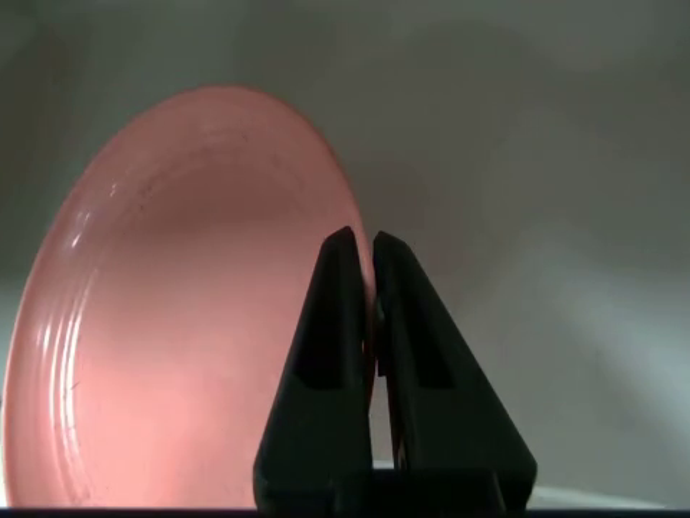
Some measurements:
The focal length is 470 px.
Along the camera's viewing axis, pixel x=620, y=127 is 7 inches out.
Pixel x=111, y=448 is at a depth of 6 inches.
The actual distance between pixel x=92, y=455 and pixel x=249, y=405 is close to 3 inches.
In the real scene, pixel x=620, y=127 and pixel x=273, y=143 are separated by 5 inches, point to point.
